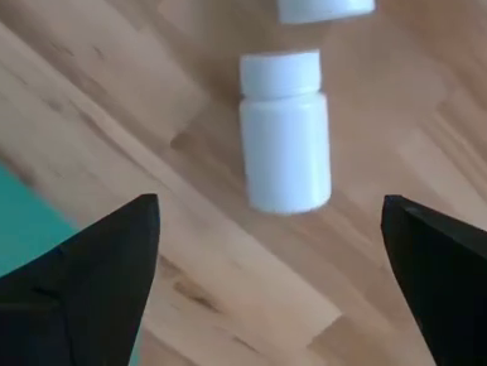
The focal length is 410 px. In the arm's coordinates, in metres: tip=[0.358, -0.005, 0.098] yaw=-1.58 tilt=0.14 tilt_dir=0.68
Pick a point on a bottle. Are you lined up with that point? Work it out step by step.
Bottle: pixel (283, 109)
Spot straight below the gripper: (277, 142)
Gap right in the picture ≈ 0.002 m
Gap up in the picture ≈ 0.015 m
Picture right, in the arm's axes = (cos(yaw), sin(yaw)) = (cos(-1.58), sin(-1.58)) = (-0.009, -1.000)
Picture up, in the arm's axes = (-sin(yaw), cos(yaw)) = (1.000, -0.009)
Move = gap right · picture right + gap up · picture up = 0.002 · (-0.009, -1.000) + 0.015 · (1.000, -0.009) = (0.015, -0.002) m
Target = tip + move = (0.358, -0.005) + (0.015, -0.002) = (0.373, -0.007) m
Length of the move = √(0.015² + (-0.002)²) = 0.015 m
Lined up (within 0.02 m)? 0.015 < 0.02, so yes
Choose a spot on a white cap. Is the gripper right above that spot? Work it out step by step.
White cap: pixel (279, 75)
Spot straight below the gripper: (277, 142)
Gap right in the picture ≈ 0.000 m
Gap up in the picture ≈ 0.029 m
Picture right, in the arm's axes = (cos(yaw), sin(yaw)) = (cos(-1.58), sin(-1.58)) = (-0.009, -1.000)
Picture up, in the arm's axes = (-sin(yaw), cos(yaw)) = (1.000, -0.009)
Move = gap right · picture right + gap up · picture up = 0.000 · (-0.009, -1.000) + 0.029 · (1.000, -0.009) = (0.029, 0.000) m
Target = tip + move = (0.358, -0.005) + (0.029, 0.000) = (0.387, -0.005) m
Length of the move = √(0.029² + 0.000²) = 0.029 m
Lined up (within 0.02 m)? 0.029 ≥ 0.02, so no
